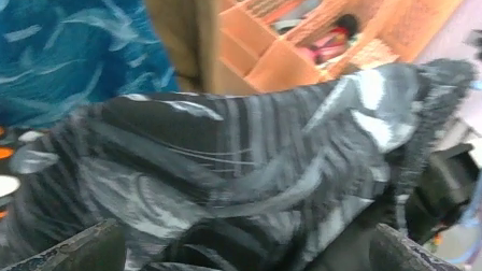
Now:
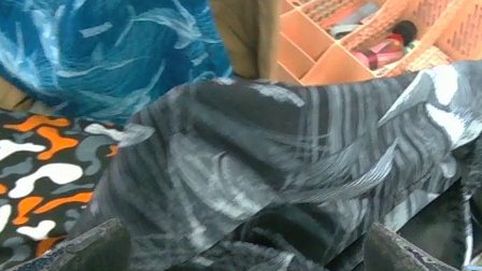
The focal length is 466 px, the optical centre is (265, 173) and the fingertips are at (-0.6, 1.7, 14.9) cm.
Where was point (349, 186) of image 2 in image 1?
[277, 199]
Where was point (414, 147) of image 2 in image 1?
[342, 156]
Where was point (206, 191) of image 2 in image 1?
[126, 213]
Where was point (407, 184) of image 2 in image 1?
[336, 192]
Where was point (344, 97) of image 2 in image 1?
[265, 108]
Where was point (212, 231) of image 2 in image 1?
[138, 253]
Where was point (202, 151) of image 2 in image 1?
[116, 172]
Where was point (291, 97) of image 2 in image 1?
[207, 111]
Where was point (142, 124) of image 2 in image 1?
[45, 150]
